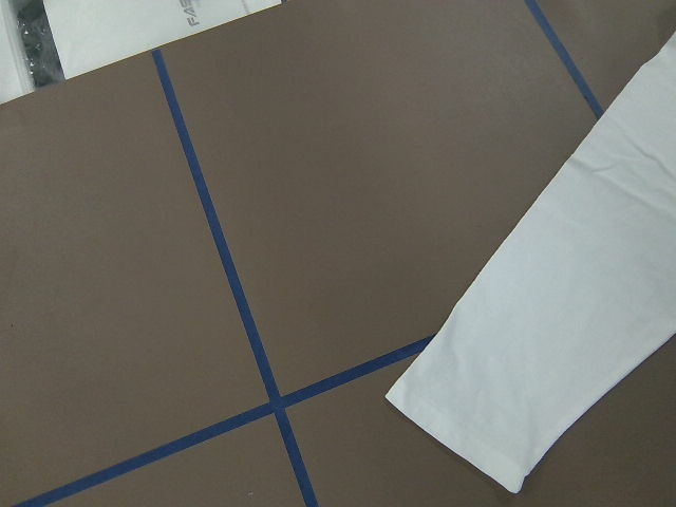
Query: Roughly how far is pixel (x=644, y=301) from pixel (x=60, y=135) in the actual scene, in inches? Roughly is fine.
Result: 23 inches or so.
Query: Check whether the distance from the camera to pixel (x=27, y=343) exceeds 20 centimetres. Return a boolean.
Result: true
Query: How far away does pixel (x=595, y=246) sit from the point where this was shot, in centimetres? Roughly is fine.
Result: It's about 46 centimetres away.
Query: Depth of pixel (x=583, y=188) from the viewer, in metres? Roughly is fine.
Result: About 0.48 metres from the camera.
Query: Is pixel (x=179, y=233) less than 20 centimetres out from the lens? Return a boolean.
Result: false
